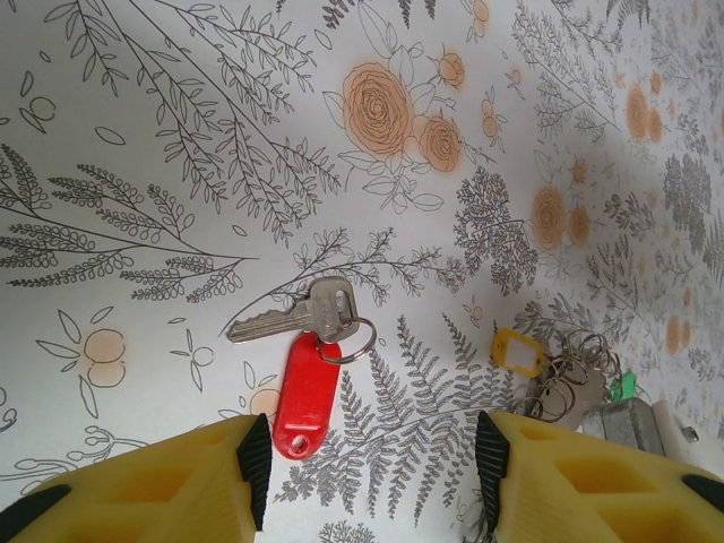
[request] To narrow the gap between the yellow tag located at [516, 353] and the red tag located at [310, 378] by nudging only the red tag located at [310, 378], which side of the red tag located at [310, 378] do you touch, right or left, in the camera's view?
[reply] left
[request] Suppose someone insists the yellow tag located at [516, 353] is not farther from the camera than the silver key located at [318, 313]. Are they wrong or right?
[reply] wrong
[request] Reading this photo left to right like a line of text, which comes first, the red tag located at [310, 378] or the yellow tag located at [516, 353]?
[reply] the red tag
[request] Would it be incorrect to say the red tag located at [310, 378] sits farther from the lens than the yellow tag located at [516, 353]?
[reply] yes
